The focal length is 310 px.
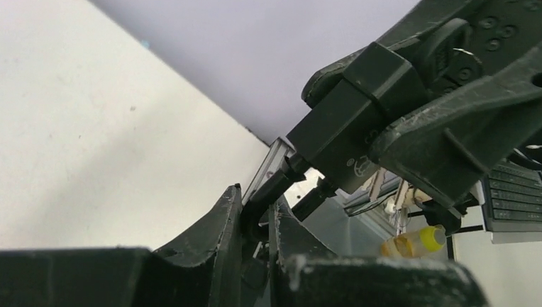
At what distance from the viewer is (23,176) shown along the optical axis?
49.6 cm

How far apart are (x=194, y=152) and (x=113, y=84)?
0.235 m

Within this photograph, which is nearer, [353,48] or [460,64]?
[460,64]

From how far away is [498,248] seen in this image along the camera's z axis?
2334mm

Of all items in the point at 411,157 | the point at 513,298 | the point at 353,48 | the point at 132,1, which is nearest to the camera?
the point at 411,157

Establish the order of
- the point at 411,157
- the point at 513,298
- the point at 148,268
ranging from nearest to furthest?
the point at 148,268
the point at 411,157
the point at 513,298

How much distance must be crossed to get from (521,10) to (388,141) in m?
0.107

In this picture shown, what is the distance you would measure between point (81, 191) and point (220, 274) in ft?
1.886

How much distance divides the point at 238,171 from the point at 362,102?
2.171 feet

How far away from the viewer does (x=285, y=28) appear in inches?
27.74

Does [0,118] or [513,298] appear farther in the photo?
[513,298]

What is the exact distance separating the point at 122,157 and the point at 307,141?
583 mm

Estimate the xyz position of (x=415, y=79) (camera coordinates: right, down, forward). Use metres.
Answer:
(0.049, -0.025, 0.106)

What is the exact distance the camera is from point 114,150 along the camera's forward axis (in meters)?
0.606

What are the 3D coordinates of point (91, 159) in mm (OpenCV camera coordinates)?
(-338, 11, 573)

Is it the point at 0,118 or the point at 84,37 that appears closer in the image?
the point at 0,118

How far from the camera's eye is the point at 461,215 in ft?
4.310

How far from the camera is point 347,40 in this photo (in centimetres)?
67.8

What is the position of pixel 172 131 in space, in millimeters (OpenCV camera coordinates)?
(-228, -51, 706)

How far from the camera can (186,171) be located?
67.4 centimetres

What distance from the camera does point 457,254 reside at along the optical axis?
2597 millimetres

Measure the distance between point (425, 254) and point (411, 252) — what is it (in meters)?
0.035

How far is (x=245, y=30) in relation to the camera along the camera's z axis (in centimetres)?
73.9
